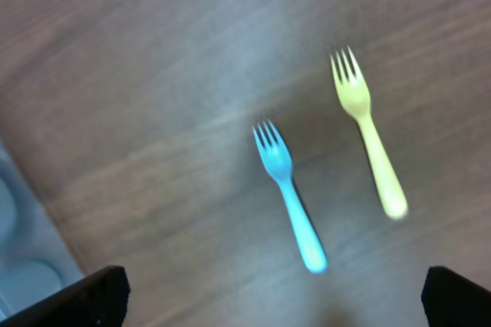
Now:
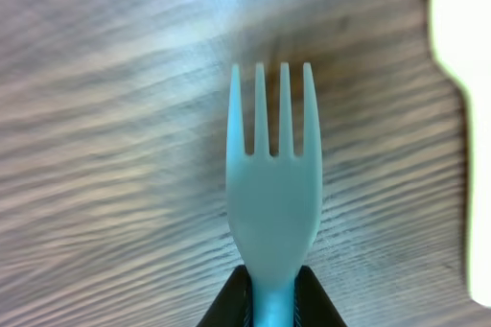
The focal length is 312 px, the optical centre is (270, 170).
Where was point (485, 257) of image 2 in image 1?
[384, 191]
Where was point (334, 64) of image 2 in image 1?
[305, 116]
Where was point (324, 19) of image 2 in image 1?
[299, 101]
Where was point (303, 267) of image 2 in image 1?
on the gripper
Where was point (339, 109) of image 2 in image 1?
[310, 133]
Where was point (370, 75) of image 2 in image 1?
[320, 118]
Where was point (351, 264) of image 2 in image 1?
[326, 202]
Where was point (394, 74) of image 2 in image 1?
[329, 117]
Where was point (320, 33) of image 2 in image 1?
[298, 105]
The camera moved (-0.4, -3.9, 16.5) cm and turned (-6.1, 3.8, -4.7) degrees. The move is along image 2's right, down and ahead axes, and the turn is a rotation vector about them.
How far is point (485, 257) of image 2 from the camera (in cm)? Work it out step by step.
In image 1: (384, 191)
Lens distortion: small
Without the rotation = (384, 191) rotated by (6.1, -3.8, 4.7) degrees = (360, 166)
Parallax in x = 360 − 485 = -125 px
Pixels from centre = 360 − 270 = 90 px
Depth = (focal length × move right − pixels from centre × move ahead) ÷ parallax = (312 × (-0.4) − 90 × 16.5) ÷ (-125) = (-124.8 − 1485) ÷ (-125) = -1609.8 ÷ (-125) = 12.9 cm
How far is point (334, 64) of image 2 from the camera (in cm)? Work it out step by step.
In image 1: (305, 116)
Lens distortion: small
Without the rotation = (305, 116) rotated by (6.1, -3.8, 4.7) degrees = (291, 84)
Parallax in x = 291 − 334 = -43 px
Pixels from centre = 291 − 270 = 21 px
Depth = (focal length × move right − pixels from centre × move ahead) ÷ parallax = (312 × (-0.4) − 21 × 16.5) ÷ (-43) = (-124.8 − 346.5) ÷ (-43) = -471.3 ÷ (-43) = 11.0 cm
